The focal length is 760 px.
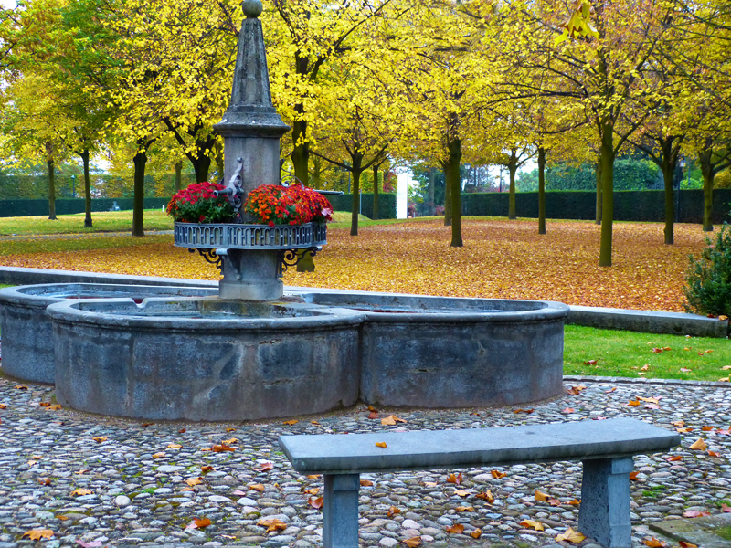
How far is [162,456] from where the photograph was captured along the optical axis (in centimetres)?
515

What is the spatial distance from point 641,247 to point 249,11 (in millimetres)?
19238

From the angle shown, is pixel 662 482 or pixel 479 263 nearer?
pixel 662 482

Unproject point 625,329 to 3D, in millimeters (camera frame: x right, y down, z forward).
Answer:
(3794, 807, 11070)

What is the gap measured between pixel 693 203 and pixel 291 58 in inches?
1196

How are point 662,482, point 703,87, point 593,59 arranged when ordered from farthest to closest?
point 593,59 → point 703,87 → point 662,482

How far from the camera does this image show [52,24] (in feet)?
70.5

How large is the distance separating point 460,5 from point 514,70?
4.21 metres

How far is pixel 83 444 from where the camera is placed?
5441mm

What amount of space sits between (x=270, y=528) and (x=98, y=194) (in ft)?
220

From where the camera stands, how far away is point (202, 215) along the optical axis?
23.9ft

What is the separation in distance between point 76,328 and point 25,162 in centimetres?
4179

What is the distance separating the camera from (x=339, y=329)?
6.45m

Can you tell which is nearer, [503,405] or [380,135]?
[503,405]

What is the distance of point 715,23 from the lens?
14516 mm

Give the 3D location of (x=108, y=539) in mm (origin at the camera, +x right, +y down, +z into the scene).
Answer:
(-1278, 1318, 3768)

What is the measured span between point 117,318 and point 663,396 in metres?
5.11

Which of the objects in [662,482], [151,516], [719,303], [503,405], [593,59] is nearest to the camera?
[151,516]

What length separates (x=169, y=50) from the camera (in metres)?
18.9

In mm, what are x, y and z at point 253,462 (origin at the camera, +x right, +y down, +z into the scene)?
(-746, 1257, 5055)

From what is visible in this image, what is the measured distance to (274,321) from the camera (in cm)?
612

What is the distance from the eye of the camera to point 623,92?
1738cm
